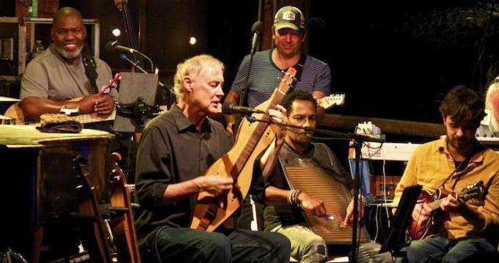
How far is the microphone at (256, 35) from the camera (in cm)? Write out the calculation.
Edges: (258, 20), (251, 54)
Actual span across the view ≈ 25.1 cm
Apparent span = √((258 - 251)² + (54 - 20)²) = 35 px
Focal length ≈ 1690 px
Distance = focal length · actual span / apparent span = 1690 · 25.1 / 35 = 1212.0 cm
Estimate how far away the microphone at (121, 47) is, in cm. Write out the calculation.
Edges: (106, 45), (138, 51)
Actual span across the view ≈ 25.2 cm
Apparent span = √((138 - 106)² + (51 - 45)²) = 33 px
Distance = focal length · actual span / apparent span = 1690 · 25.2 / 33 = 1290.5 cm
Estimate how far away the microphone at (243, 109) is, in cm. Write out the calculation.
Edges: (221, 106), (265, 113)
Actual span across the view ≈ 24.6 cm
Apparent span = √((265 - 221)² + (113 - 106)²) = 45 px
Distance = focal length · actual span / apparent span = 1690 · 24.6 / 45 = 923.9 cm
